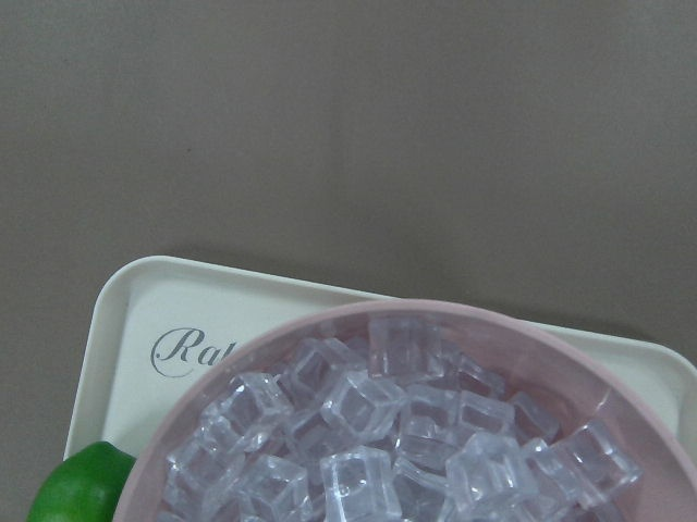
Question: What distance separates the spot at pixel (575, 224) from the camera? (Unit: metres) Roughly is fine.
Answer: The spot at pixel (575, 224) sits about 0.26 meters away.

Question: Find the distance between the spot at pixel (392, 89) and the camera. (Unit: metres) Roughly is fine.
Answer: Somewhere near 0.27 meters.

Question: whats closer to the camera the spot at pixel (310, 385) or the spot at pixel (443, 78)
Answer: The spot at pixel (310, 385) is in front.

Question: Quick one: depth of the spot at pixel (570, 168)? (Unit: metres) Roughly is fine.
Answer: Maybe 0.26 meters.

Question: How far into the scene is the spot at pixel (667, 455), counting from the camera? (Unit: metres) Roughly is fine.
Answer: Roughly 0.17 meters from the viewpoint.

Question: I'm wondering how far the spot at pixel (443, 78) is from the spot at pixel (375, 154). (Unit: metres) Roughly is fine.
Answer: It's about 0.05 meters.

